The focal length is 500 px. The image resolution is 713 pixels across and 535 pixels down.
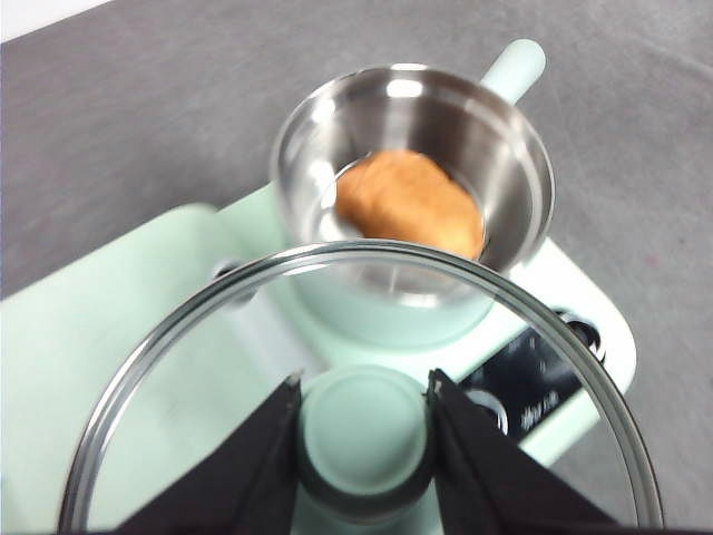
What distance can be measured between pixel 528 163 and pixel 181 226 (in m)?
0.215

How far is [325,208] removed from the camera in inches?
12.45

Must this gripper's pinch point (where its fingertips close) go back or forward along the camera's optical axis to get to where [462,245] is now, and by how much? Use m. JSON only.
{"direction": "forward", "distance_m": 0.158}

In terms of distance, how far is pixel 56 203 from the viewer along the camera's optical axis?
1.357 feet

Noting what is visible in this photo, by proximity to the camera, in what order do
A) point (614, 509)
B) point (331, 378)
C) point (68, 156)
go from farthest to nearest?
point (68, 156), point (614, 509), point (331, 378)

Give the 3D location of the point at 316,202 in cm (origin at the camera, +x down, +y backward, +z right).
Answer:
(-4.0, -31.0, -2.9)

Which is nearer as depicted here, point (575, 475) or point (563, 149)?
point (575, 475)

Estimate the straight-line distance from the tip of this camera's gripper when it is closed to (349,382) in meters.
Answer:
0.014

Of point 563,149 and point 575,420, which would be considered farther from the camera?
point 563,149

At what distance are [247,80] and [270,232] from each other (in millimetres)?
212

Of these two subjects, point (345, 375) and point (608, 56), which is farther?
point (608, 56)

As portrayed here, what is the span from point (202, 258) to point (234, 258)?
0.019 metres

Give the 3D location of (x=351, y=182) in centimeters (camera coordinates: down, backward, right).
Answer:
(-5.2, -30.5, -0.8)

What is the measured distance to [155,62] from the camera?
0.485m

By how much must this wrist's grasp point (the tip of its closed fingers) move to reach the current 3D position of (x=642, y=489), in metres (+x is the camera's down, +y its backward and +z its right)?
(0.031, -0.016, 0.075)

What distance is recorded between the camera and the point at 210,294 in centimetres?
16.5

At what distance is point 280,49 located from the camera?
504 millimetres

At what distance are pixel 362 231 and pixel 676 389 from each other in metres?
0.273

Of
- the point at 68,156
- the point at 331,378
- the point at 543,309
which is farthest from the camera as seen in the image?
the point at 68,156

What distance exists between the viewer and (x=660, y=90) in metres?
0.515

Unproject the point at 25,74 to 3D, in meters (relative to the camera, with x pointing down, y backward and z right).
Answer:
(-0.180, -0.470, -0.316)

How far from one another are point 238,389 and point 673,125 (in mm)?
477

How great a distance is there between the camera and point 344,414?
10.7cm

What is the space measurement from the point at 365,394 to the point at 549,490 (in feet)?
0.147

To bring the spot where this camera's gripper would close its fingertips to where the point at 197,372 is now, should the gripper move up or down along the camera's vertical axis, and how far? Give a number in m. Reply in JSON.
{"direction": "down", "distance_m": 0.028}

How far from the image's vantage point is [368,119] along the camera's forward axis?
31.8 centimetres

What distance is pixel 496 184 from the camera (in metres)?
0.315
